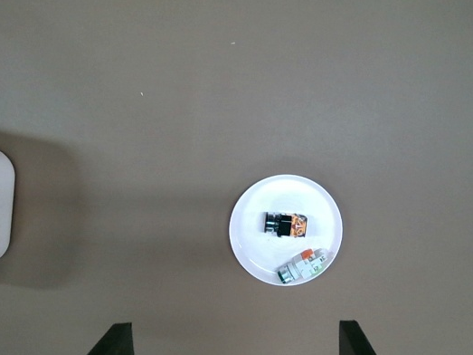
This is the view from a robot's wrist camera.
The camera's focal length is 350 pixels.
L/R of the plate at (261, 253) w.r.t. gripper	Right
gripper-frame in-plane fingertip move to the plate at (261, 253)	Right: 2.0 cm / down: 7.8 cm
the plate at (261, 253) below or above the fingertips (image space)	Above
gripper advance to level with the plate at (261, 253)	42.2 cm
